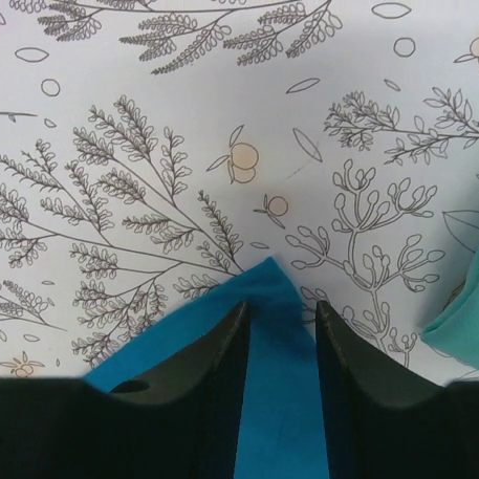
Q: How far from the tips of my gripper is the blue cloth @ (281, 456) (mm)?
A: 73
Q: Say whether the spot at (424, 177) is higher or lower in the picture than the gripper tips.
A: higher
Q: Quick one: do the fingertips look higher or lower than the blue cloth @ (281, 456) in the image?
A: higher
